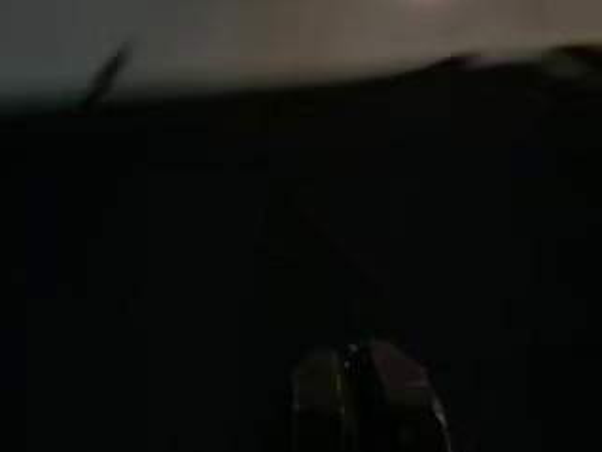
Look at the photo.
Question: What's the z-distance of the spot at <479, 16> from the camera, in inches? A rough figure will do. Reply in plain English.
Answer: The z-distance from the camera to the spot at <479, 16> is 32 in.

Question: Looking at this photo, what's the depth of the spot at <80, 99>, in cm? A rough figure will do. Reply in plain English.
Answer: The spot at <80, 99> has a depth from the camera of 76 cm.

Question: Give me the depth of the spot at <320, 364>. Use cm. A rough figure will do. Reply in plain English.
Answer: The depth of the spot at <320, 364> is 10 cm.

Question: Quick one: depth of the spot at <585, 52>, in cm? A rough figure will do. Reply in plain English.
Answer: From the lens, the spot at <585, 52> is about 79 cm away.

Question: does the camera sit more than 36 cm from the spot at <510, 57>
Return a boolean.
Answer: True

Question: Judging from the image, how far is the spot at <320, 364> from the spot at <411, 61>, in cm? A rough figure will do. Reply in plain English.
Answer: The segment joining the spot at <320, 364> and the spot at <411, 61> has a length of 72 cm.

